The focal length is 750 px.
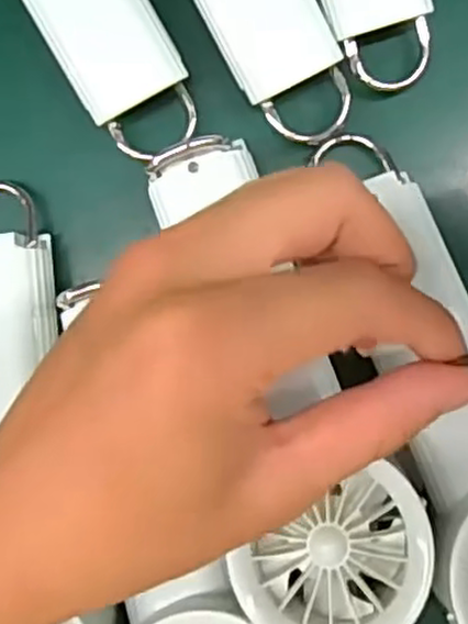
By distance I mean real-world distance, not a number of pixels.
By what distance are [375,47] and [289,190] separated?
14.5cm

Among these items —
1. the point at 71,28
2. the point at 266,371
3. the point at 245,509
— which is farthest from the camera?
the point at 71,28

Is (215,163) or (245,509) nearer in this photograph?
(245,509)

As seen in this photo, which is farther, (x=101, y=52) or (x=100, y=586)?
(x=101, y=52)

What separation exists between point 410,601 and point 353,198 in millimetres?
132

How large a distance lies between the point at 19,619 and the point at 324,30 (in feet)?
0.71

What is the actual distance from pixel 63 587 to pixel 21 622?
1.4cm

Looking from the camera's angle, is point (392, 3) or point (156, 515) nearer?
point (156, 515)

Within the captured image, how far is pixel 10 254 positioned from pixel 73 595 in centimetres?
13.1

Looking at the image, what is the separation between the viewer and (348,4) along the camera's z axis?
0.908ft

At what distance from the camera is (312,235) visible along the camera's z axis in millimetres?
181

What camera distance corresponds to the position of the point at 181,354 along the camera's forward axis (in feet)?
0.51

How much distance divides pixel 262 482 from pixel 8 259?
0.14 m

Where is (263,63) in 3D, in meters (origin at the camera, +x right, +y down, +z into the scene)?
(0.011, -0.094, 0.276)

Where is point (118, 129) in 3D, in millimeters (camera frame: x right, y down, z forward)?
(-45, -71, 287)

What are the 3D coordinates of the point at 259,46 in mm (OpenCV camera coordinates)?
(10, -101, 275)

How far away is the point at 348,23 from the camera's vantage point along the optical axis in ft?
0.91

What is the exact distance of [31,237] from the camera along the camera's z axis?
293 millimetres

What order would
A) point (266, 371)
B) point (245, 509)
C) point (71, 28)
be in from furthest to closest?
point (71, 28) > point (245, 509) > point (266, 371)

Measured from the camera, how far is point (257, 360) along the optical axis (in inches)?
6.38

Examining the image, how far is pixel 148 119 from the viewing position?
11.78 inches

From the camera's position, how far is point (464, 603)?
245 millimetres

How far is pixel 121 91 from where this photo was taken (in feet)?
0.92
